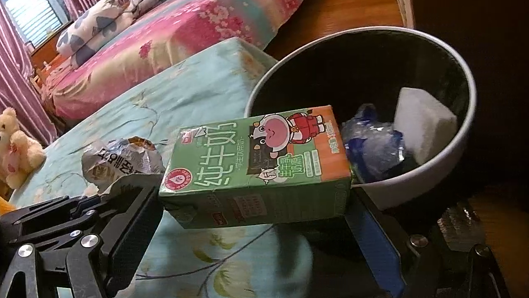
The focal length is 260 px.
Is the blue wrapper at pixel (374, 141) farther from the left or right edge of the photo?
left
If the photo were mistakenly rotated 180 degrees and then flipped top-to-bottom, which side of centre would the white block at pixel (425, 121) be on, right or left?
left
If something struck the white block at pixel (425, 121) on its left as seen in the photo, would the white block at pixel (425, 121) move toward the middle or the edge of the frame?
the edge
